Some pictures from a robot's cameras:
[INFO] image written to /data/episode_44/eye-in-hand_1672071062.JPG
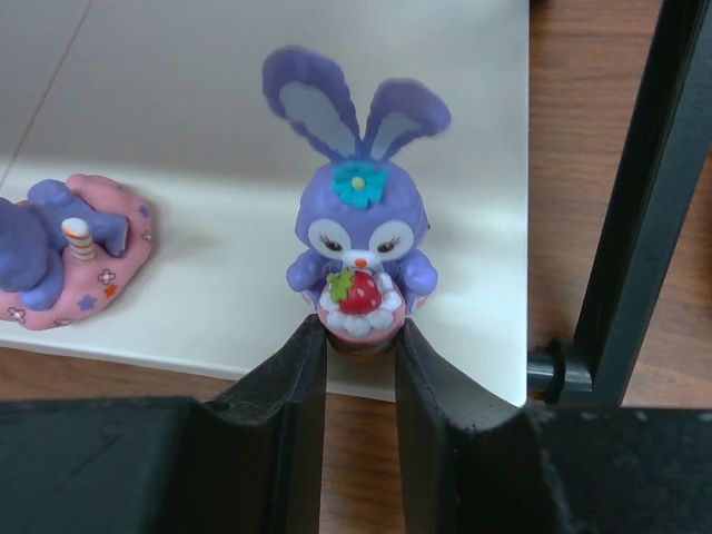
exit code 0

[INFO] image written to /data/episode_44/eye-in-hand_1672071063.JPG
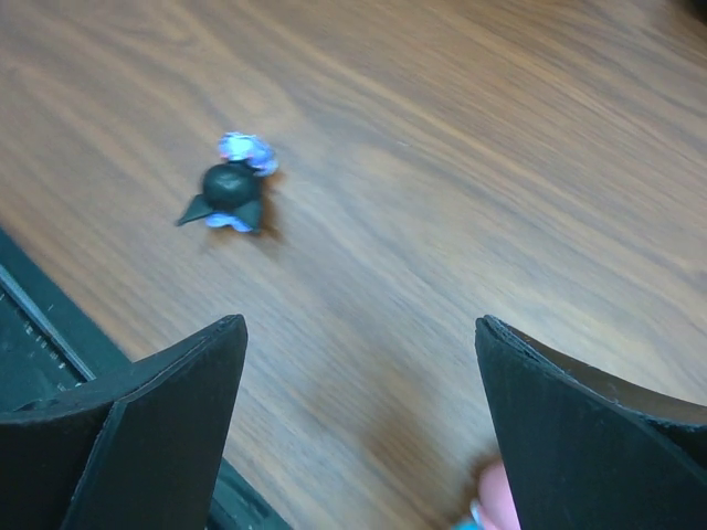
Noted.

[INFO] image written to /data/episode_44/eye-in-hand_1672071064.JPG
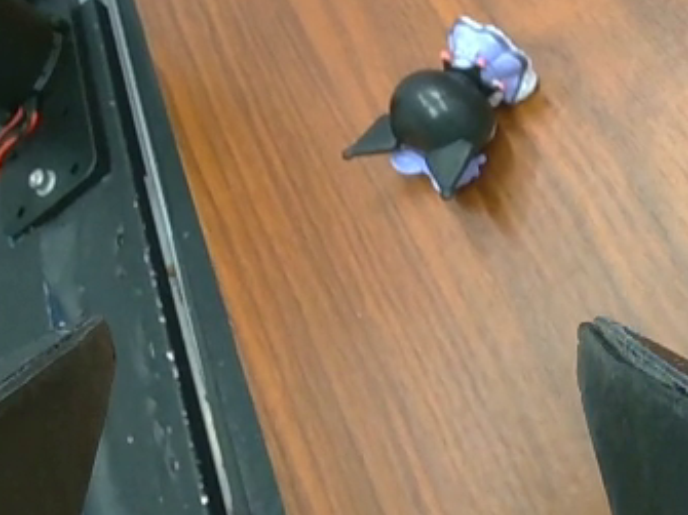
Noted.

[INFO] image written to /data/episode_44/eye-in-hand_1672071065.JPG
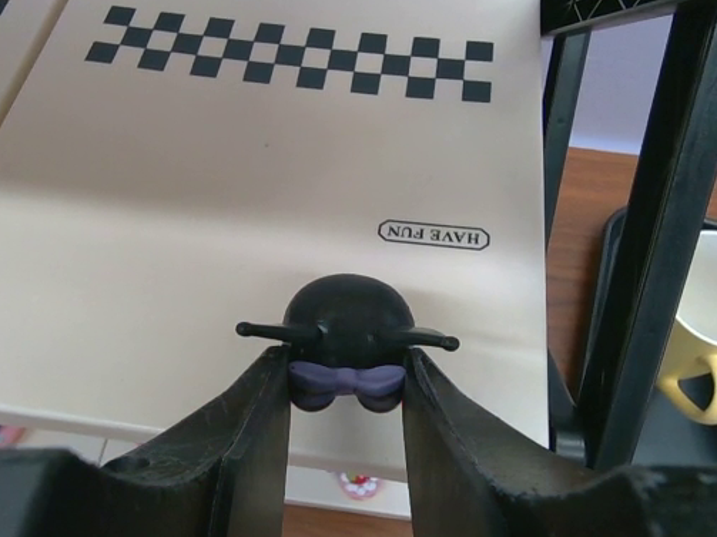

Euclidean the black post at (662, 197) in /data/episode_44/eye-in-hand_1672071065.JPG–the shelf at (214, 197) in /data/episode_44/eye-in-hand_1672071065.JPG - 15.5 cm
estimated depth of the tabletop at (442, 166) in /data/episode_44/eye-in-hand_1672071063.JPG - 27.1 cm
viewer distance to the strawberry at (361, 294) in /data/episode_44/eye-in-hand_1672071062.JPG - 12.0 cm
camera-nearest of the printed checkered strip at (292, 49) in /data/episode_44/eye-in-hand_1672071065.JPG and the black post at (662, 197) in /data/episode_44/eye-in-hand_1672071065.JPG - The black post
